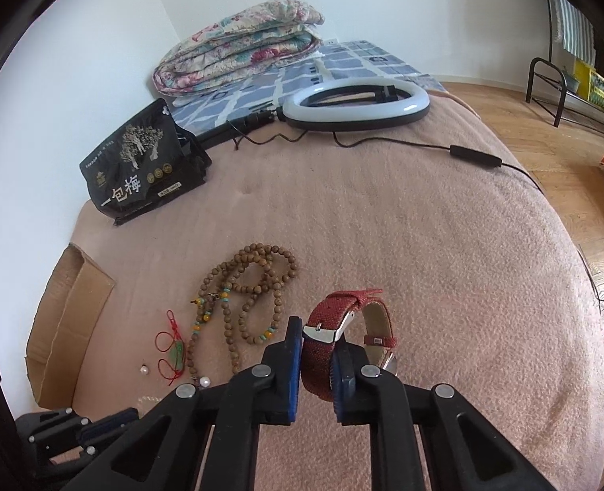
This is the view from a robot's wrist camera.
Find the distance between the spot at pixel (438, 96) and the camera. Use cm. Just the number. -> 35.5
Please tell me the depth of the spot at pixel (416, 186) as seen from the camera. Use cm. Just the number. -> 23.1
From this vantage point, how far off is the spot at pixel (193, 157), in cm? Just the number. -> 32.8
